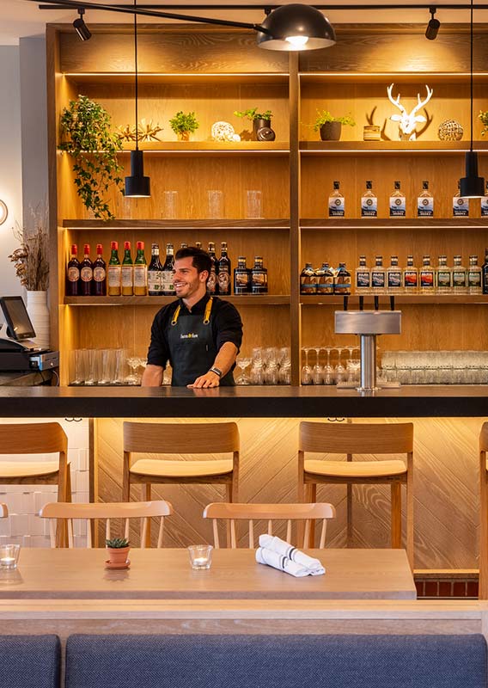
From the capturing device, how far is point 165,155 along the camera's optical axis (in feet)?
20.4

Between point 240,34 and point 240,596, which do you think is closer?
point 240,596

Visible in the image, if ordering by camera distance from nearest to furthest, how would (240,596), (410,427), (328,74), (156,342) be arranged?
1. (240,596)
2. (410,427)
3. (156,342)
4. (328,74)

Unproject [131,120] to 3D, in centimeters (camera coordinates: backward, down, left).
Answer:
(-634, -148, 75)

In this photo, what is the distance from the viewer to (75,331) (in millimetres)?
6324

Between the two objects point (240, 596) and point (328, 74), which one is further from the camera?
point (328, 74)

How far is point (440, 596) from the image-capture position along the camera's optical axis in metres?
4.55

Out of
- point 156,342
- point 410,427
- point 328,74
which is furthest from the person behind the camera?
point 328,74

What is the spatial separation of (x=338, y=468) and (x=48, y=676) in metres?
2.38

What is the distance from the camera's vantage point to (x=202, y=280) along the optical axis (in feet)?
16.3

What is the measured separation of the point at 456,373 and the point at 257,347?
128 centimetres

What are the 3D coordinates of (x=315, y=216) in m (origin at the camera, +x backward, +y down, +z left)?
(-6.34, -0.85, -0.48)

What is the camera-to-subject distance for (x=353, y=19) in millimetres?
5766

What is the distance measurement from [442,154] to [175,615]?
4897 millimetres

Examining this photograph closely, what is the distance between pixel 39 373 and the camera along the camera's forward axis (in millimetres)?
5684

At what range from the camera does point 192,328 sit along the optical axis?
4945mm

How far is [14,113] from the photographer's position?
6.52 m

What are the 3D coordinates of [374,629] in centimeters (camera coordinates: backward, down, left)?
(-182, 54, -25)

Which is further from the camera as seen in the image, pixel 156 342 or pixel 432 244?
pixel 432 244

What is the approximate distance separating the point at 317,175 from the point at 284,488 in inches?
99.5

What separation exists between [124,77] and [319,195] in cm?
147

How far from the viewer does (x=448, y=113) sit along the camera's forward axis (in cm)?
629

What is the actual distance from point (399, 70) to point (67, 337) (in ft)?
8.79
